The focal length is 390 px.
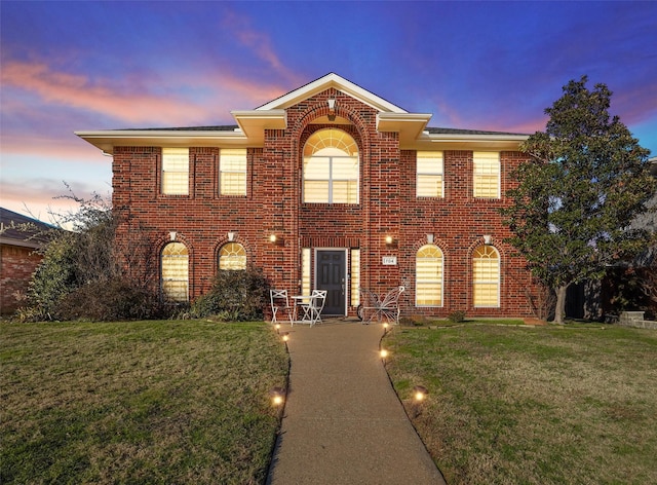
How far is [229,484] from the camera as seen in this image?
10.6ft

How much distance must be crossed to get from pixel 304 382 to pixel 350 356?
5.37 feet

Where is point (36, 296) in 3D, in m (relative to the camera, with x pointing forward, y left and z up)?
(11.76, 8.81, -1.63)

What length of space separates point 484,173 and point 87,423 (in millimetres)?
12854

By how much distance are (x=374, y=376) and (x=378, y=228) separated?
577 centimetres

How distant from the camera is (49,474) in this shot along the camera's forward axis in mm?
3330

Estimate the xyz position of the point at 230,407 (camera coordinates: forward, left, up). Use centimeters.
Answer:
(483, 122, -204)

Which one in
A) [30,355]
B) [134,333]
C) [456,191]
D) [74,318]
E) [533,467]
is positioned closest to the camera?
[533,467]

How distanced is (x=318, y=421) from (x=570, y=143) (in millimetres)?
11408

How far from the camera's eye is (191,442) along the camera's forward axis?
12.9 ft

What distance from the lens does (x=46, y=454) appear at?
12.0ft

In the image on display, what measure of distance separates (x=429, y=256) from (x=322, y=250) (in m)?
3.69

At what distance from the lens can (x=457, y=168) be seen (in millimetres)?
13227

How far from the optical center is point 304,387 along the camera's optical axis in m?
5.71

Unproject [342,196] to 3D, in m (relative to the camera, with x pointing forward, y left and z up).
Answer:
(12.56, -0.45, 1.47)

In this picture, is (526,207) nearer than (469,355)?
No

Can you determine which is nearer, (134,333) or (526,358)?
(526,358)

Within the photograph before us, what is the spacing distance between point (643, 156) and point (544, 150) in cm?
255

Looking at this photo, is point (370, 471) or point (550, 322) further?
point (550, 322)

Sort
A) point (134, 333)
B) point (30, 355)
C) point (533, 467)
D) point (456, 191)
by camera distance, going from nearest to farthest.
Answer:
point (533, 467) < point (30, 355) < point (134, 333) < point (456, 191)

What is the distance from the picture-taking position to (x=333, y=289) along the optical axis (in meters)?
12.4

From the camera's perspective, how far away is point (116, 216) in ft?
41.8

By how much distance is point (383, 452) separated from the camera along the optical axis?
394cm
